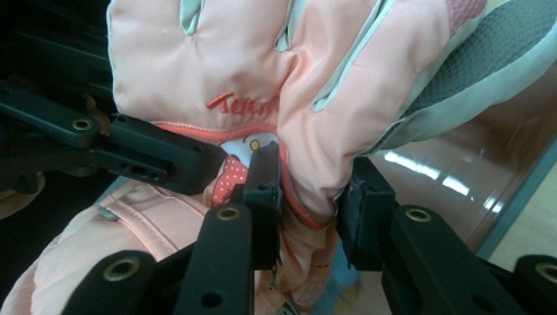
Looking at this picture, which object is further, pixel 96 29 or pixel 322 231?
pixel 96 29

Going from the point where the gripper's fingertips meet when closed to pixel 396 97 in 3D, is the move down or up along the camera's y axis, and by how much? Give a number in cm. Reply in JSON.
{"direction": "up", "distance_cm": 2.2}

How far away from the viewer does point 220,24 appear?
0.267 ft

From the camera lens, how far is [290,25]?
8.2cm

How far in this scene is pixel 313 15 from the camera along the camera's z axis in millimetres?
77

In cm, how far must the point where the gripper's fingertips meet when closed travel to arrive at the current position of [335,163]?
3.3

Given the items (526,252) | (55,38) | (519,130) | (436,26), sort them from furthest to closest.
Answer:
(519,130)
(526,252)
(55,38)
(436,26)

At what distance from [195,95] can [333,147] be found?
0.047 m

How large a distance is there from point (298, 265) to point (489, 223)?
0.520 feet

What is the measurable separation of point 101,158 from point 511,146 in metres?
0.244

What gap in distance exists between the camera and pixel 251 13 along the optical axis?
79 mm

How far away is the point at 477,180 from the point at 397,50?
174mm

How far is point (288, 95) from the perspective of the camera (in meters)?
0.085

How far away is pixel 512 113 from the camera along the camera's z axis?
0.207 meters

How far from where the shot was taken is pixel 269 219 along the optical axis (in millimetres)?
74

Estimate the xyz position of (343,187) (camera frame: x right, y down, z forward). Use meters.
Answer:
(0.019, 0.009, 0.085)

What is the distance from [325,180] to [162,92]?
0.058 metres

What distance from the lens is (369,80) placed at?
7.2cm

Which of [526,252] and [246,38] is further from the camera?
[526,252]

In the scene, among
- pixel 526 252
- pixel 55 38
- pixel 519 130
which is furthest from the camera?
pixel 519 130

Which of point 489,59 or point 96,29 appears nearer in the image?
point 489,59

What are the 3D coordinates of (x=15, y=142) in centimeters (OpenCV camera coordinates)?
(-8.0, -0.4, 8.6)

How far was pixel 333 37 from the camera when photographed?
0.247 feet

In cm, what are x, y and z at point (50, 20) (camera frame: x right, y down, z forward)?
(-10.2, -6.1, 12.7)

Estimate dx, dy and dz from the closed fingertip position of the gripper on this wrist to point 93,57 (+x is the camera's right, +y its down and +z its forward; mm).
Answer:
(-88, -50, 10)

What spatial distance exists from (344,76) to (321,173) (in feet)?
0.091

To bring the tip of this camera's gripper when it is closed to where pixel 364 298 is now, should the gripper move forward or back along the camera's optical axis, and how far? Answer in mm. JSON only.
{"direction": "forward", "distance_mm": 82}
